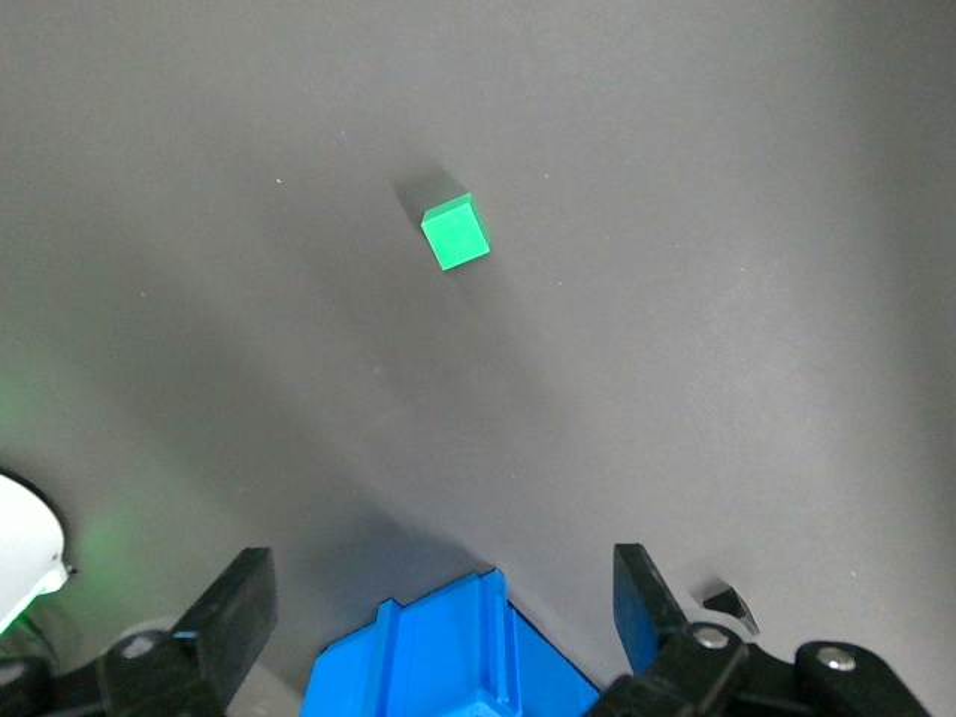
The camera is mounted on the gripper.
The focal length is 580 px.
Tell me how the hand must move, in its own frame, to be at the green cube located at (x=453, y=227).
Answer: left by 0.4 inches; up by 5.2 inches; forward by 9.0 inches
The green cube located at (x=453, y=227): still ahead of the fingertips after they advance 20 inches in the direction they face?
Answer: nope
